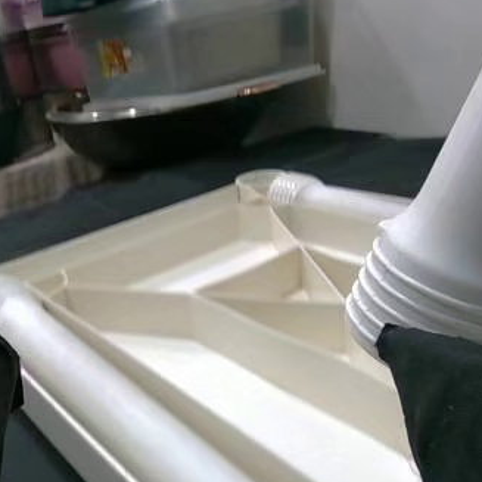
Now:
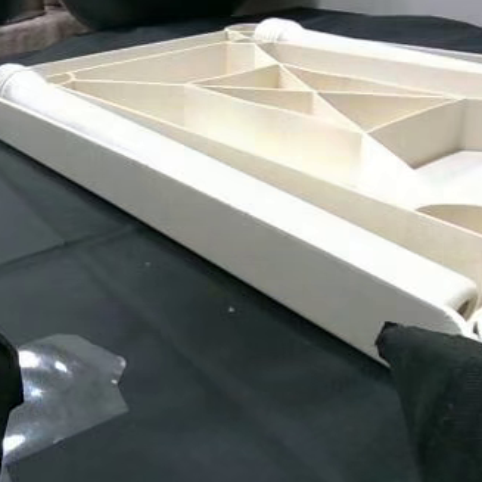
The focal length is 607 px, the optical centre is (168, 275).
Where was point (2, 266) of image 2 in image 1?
out of view
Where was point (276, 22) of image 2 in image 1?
[293, 177]
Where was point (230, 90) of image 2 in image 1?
[244, 304]
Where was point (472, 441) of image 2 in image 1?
on the gripper
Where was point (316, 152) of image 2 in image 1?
[356, 408]
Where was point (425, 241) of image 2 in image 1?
out of view
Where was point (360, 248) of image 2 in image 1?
out of view
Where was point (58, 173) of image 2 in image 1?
[43, 435]
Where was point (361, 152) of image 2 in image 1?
hidden
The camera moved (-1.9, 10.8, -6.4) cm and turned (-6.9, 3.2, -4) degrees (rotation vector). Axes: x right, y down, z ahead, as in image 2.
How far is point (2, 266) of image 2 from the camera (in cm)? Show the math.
Same point in image 1: out of view, so can't triangulate
Estimated depth ~ 29.8 cm
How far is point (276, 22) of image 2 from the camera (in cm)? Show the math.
Same point in image 1: (293, 177)
Lens distortion: small
Corrected for the turn = (293, 177) rotated by (6.9, -3.2, 4) degrees = (270, 110)
Disparity in y = 110 - 22 = 88 px
Pixels from centre = 110 - 275 = -165 px
Depth = (focal length * move down - pixels from centre * move ahead) / disparity = (607 * 10.8 - (-165) * (-6.4)) / 88 = (6555.6 - 1056) / 88 = 5499.6 / 88 = 62.5 cm
